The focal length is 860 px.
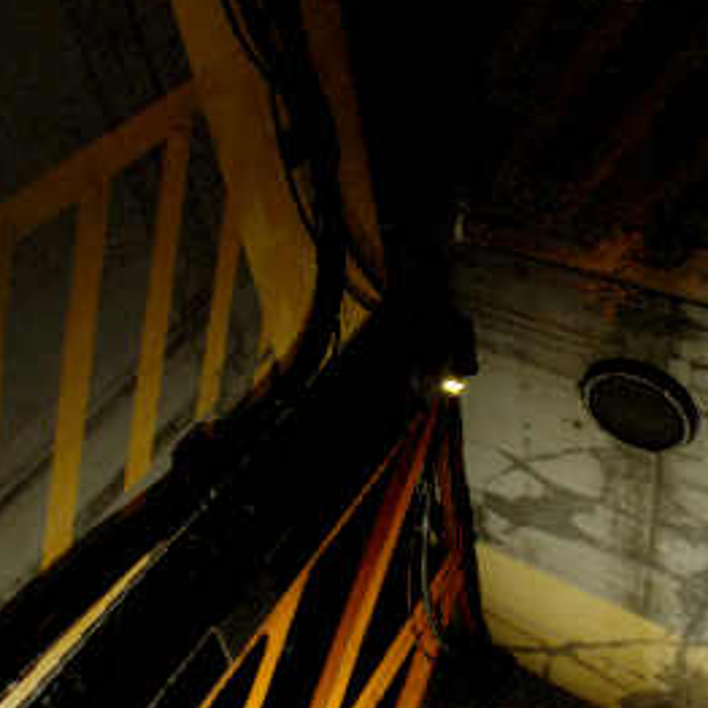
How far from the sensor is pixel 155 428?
14.0ft

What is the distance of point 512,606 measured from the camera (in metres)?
9.22

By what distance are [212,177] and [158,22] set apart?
2.56ft

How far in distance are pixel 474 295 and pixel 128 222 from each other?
3.24m

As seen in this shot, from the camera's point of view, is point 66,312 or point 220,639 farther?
point 220,639

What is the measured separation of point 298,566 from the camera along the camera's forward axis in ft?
19.2

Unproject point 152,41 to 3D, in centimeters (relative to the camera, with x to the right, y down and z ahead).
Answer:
(-82, -130, 346)

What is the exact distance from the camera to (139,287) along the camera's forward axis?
387cm

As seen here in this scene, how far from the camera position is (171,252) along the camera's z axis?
396cm

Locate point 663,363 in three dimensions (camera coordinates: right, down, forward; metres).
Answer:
(2.08, 0.03, 5.70)

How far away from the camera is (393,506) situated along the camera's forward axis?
7.00 metres

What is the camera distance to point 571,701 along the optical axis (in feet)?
31.9

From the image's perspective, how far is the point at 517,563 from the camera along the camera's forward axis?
28.1 ft

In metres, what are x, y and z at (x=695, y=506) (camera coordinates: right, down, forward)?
(2.57, 1.09, 6.49)

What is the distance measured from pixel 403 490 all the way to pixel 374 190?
8.95ft

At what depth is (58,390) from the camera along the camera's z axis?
3700mm

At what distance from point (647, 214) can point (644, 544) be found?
329 cm

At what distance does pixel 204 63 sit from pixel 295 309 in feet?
5.25

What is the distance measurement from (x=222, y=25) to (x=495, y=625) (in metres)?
7.70
